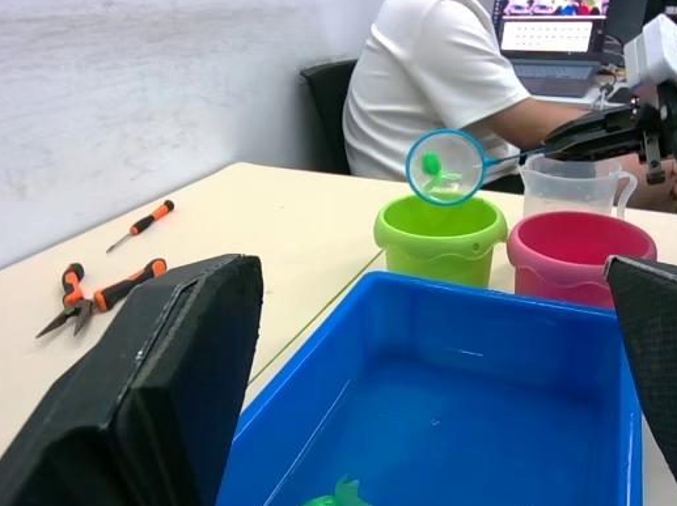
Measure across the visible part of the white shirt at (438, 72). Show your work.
Real size: about 30.7 cm
Endpoints: (349, 93), (503, 58)
Size in pixels = sqrt((503 - 349)^2 + (93 - 58)^2) = 158 px
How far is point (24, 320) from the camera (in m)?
0.494
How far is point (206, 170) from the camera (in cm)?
86.4
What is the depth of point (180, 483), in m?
0.066
